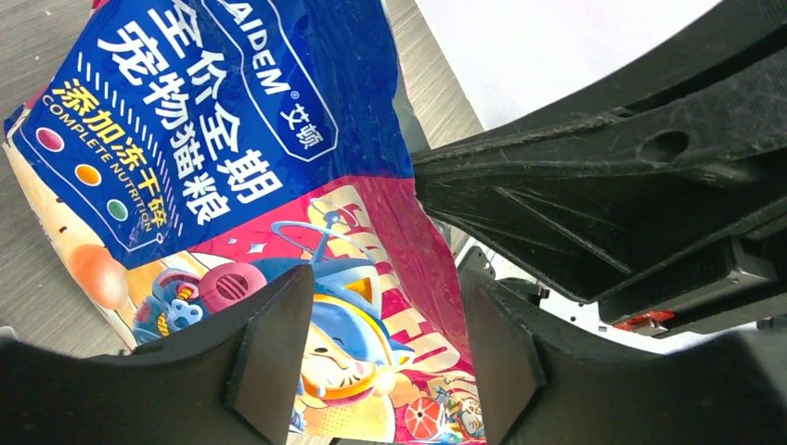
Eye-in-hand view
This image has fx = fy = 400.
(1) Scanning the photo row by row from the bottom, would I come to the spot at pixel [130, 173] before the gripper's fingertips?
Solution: No.
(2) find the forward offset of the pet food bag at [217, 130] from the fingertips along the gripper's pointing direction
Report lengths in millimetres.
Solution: It's 47 mm.
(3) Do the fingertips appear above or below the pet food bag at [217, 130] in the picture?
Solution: The fingertips appear below the pet food bag at [217, 130] in the picture.
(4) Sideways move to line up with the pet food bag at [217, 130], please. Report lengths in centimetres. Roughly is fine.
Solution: It's 7 cm to the left.
